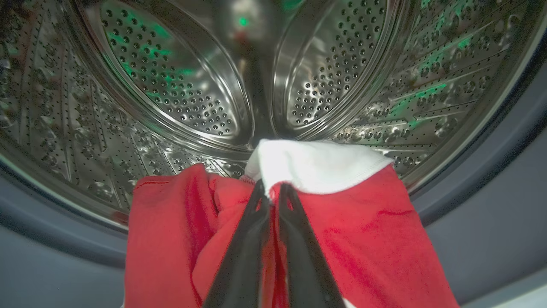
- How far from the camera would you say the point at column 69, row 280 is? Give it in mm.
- 127 mm
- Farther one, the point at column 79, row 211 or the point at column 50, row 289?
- The point at column 79, row 211
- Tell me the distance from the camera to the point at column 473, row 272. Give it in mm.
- 116 mm
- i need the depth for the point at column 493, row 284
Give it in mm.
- 104 mm
